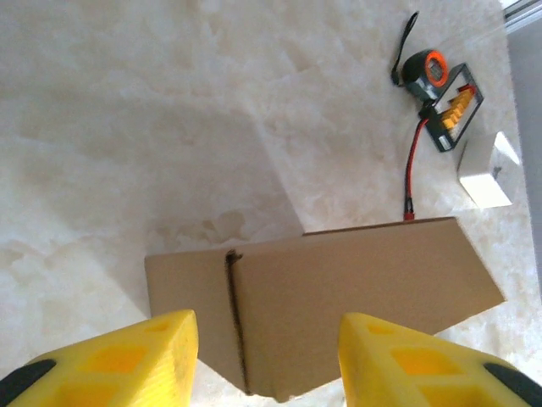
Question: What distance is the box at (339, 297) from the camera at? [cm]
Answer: about 13.6 cm

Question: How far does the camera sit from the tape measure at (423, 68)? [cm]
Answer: about 40.6 cm

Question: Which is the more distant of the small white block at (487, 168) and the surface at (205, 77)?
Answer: the small white block at (487, 168)

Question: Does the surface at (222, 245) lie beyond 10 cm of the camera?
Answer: yes

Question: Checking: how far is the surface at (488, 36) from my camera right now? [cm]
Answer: about 58.7 cm

